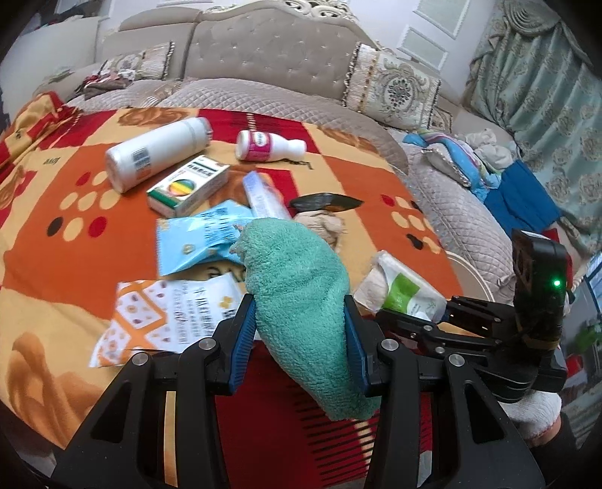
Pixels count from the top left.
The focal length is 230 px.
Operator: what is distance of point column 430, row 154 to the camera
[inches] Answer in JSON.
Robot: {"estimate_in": 39.9}
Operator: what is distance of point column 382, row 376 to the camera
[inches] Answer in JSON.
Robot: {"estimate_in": 2.5}
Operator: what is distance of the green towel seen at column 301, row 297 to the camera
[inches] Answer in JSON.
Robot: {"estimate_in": 4.0}
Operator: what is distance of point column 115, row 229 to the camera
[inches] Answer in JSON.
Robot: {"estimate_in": 8.0}
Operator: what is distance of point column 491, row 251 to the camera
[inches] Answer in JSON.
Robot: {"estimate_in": 26.2}
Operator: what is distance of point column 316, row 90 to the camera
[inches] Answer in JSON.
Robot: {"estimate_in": 50.6}
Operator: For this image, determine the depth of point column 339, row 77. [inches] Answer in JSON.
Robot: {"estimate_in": 48.2}
